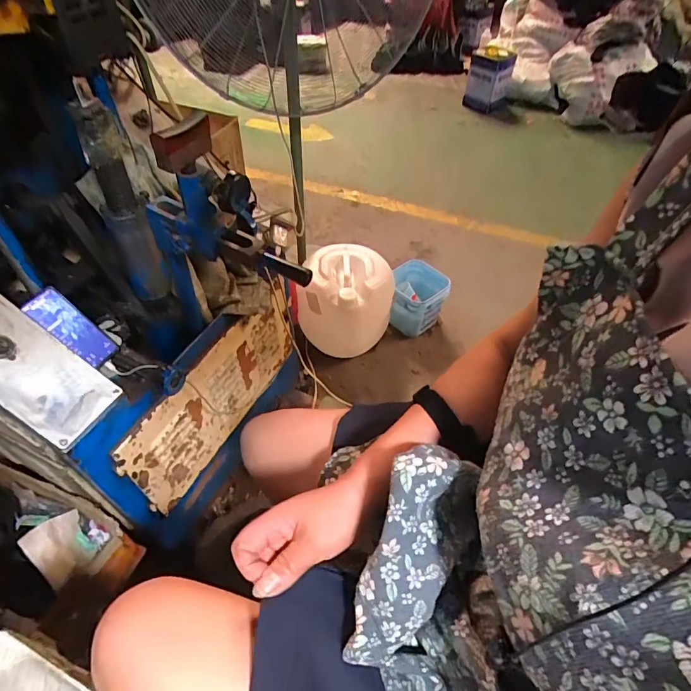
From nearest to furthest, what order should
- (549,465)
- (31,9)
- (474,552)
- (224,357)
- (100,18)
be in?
(549,465) < (474,552) < (31,9) < (100,18) < (224,357)

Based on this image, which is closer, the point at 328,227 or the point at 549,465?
the point at 549,465

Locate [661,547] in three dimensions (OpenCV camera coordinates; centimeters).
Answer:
(13.3, 8.5, 18.0)

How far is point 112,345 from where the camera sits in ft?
2.642

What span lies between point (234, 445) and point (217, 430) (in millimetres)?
160

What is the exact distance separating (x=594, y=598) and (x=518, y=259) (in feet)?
7.100

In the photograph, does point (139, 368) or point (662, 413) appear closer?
point (662, 413)

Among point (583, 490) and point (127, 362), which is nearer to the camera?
point (583, 490)

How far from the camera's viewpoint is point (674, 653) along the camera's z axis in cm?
15.6

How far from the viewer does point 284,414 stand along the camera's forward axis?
0.624 m

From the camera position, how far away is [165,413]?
842 millimetres

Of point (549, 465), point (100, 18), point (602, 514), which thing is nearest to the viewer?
point (602, 514)

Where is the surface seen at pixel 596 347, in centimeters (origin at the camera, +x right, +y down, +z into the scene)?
(12.8, 0.1, 21.9)

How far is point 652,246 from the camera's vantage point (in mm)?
208

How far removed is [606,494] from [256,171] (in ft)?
9.347

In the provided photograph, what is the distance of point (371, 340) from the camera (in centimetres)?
163.5

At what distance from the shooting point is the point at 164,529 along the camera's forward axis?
1049 mm

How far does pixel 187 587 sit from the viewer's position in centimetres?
40.8

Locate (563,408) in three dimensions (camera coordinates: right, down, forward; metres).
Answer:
(0.121, 0.035, 0.238)

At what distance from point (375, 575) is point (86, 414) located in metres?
0.597

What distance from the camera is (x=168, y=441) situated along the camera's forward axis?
2.884 ft

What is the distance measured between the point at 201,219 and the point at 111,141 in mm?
164

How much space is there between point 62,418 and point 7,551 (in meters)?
0.321
